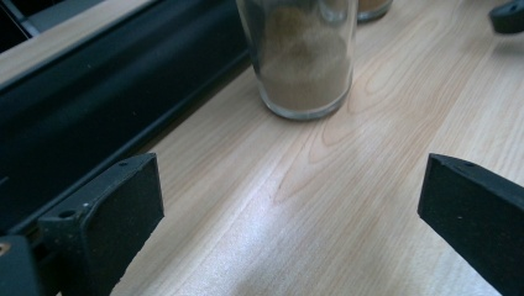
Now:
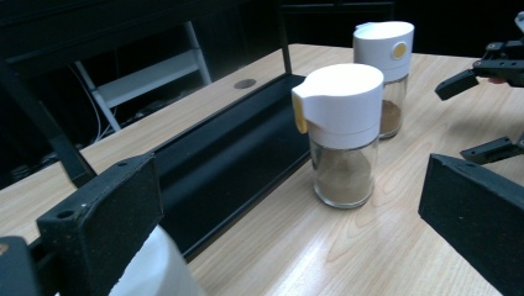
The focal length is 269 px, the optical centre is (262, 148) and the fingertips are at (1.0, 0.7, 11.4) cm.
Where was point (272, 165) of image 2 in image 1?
[203, 69]
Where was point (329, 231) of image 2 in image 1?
[281, 155]
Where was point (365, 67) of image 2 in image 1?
out of view
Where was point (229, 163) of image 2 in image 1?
[143, 73]
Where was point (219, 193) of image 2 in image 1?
[121, 113]
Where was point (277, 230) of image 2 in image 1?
[202, 160]
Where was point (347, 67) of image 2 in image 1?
out of view
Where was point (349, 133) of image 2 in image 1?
out of view
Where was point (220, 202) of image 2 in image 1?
[120, 127]
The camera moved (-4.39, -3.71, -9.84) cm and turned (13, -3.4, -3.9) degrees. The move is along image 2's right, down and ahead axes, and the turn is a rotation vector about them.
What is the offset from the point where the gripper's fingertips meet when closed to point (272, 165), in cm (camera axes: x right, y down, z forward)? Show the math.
In image 1: (203, 69)
Lens distortion: small
Corrected for the turn = (203, 69) rotated by (-13, 3.4, 3.9) degrees = (225, 130)
Parallax in x = 225 - 272 = -47 px
Pixels from centre = 225 - 262 = -37 px
Depth = (focal length * move right - pixels from centre * move ahead) / parallax = (269 * (-4.39) - (-37) * (-9.84)) / (-47) = (-1180.91 - 364.08) / (-47) = -1544.99 / (-47) = 32.9 cm
Right of the camera = (x - centre x) * depth / focal length = (272 - 262) * 32.9 / 269 = 1.2 cm
Down from the camera = (y - centre y) * depth / focal length = (165 - 148) * 32.9 / 269 = 2.1 cm
From the fingertips = (right, down, depth) - fingertips = (1.2, 2.1, 32.9) - (1.0, 0.7, 11.4) = (0.2, 1.4, 21.5) cm
Would the fingertips close on that exact spot? no
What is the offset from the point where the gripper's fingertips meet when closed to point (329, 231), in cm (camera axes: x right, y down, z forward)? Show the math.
In image 1: (281, 155)
Lens distortion: small
Corrected for the turn = (281, 155) rotated by (-13, 3.4, 3.9) degrees = (295, 220)
Parallax in x = 295 - 329 = -34 px
Pixels from centre = 295 - 262 = 33 px
Depth = (focal length * move right - pixels from centre * move ahead) / parallax = (269 * (-4.39) - 33 * (-9.84)) / (-34) = (-1180.91 - (-324.72)) / (-34) = -856.19 / (-34) = 25.2 cm
Right of the camera = (x - centre x) * depth / focal length = (329 - 262) * 25.2 / 269 = 6.3 cm
Down from the camera = (y - centre y) * depth / focal length = (231 - 148) * 25.2 / 269 = 7.8 cm
From the fingertips = (right, down, depth) - fingertips = (6.3, 7.8, 25.2) - (1.0, 0.7, 11.4) = (5.3, 7.1, 13.8) cm
Would the fingertips close on that exact spot? no
